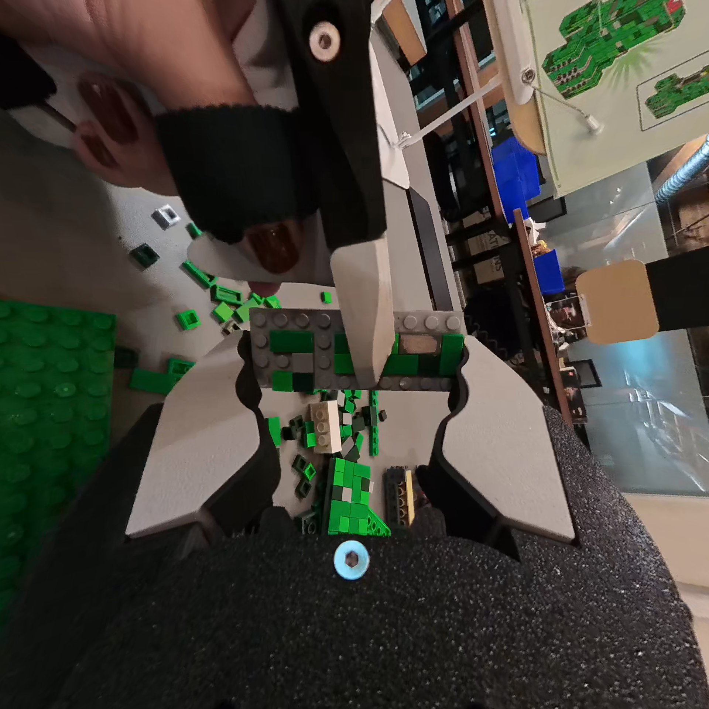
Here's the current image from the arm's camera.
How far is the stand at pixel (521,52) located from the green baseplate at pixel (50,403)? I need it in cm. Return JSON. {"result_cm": 43.2}
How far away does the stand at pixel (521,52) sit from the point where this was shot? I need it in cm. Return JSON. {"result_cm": 27.9}
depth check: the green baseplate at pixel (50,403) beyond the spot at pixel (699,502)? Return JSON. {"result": false}
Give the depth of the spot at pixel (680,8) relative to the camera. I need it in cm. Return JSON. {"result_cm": 26.0}
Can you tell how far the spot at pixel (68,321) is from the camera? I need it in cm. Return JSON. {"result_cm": 9.9}
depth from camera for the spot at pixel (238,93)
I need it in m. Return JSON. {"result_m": 0.061}
